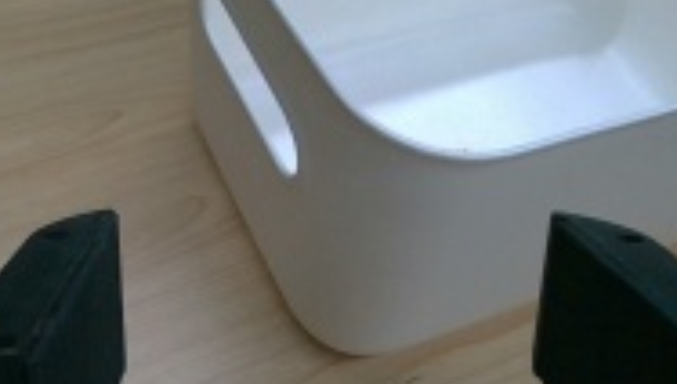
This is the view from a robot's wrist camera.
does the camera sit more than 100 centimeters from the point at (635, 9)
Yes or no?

No

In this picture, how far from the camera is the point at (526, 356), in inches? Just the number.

13.5

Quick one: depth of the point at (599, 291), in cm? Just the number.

9.1

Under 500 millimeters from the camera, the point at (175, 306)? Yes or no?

Yes

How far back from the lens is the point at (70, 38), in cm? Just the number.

40.2

